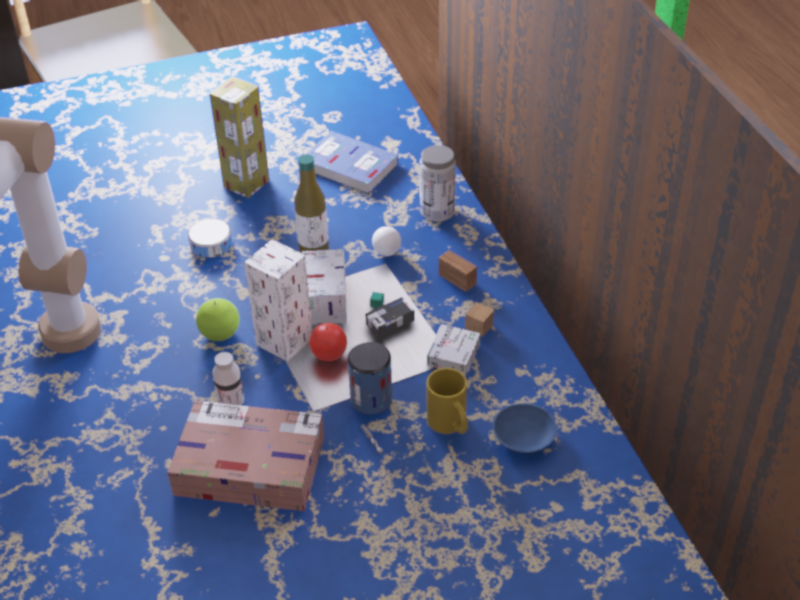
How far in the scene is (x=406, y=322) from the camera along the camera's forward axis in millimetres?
2196

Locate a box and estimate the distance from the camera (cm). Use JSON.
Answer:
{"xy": [390, 317], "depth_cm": 217.5}

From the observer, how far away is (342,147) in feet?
8.43

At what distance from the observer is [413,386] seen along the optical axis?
2.09 metres

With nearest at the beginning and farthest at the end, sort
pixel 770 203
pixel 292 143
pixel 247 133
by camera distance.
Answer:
1. pixel 770 203
2. pixel 247 133
3. pixel 292 143

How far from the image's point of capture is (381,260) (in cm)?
233.7

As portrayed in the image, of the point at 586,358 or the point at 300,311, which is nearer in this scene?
the point at 300,311

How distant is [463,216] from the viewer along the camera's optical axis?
2.43m

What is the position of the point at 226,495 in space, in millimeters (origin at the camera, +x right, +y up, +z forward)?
(-277, -312, 1902)

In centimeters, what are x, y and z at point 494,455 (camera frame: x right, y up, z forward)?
(15.7, -25.8, 197.4)

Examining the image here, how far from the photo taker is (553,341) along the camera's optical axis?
2.17 m

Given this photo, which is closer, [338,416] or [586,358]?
[338,416]

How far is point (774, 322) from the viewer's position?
1.84 metres

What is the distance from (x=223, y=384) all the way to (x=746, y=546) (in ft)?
3.16

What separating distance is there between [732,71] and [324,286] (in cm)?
253.5

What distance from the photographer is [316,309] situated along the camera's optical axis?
218.0cm

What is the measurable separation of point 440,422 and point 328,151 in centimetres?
80.3

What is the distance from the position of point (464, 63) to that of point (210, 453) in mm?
1431
